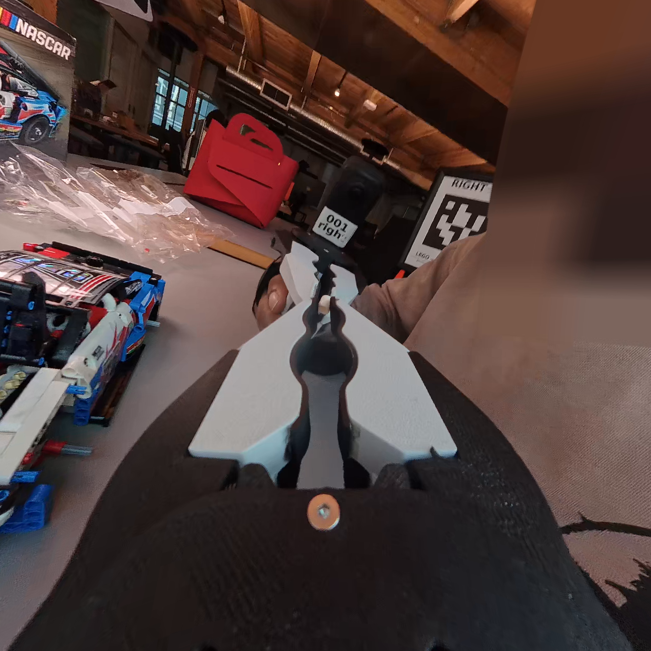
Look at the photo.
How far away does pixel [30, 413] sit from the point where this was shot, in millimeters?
Roughly 141 mm.

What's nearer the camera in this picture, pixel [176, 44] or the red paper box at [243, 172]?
The red paper box at [243, 172] sits closer.

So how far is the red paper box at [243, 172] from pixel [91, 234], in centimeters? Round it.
It comes to 59 cm.

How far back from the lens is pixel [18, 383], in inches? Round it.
Roughly 6 in from the viewpoint.

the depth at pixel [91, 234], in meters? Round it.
Maybe 0.45 m.

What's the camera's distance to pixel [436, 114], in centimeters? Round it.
I'd estimate 371 cm.

